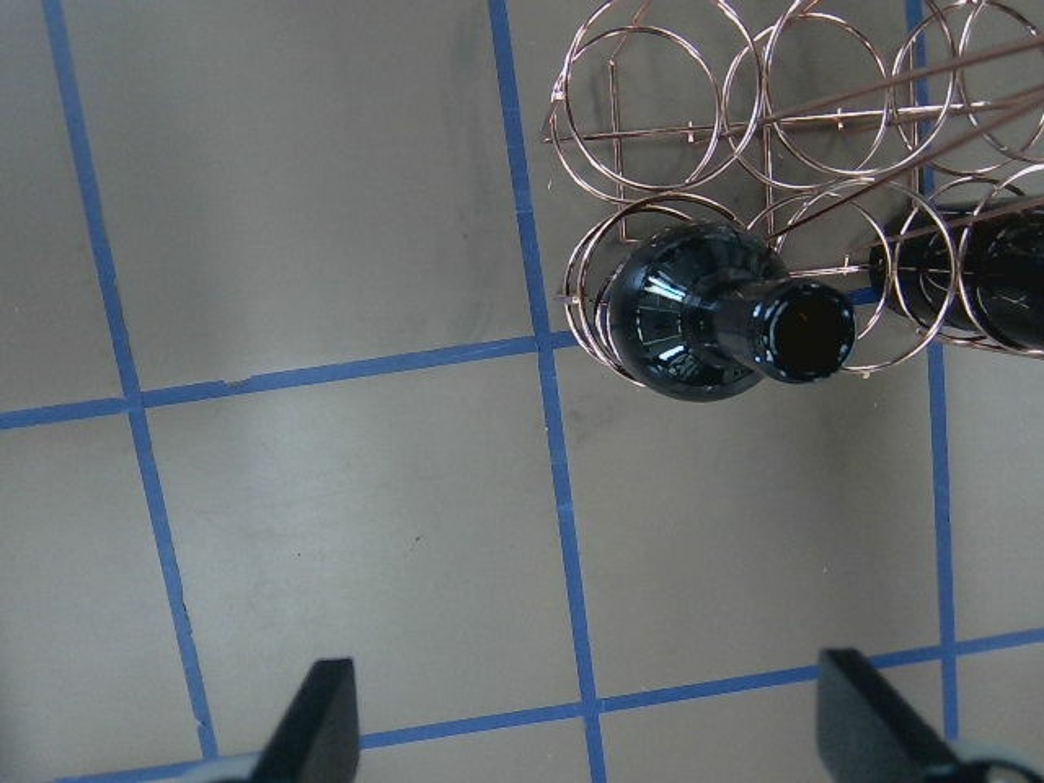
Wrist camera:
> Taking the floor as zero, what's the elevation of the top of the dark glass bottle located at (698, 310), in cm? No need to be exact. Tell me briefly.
Its top is 25 cm up.
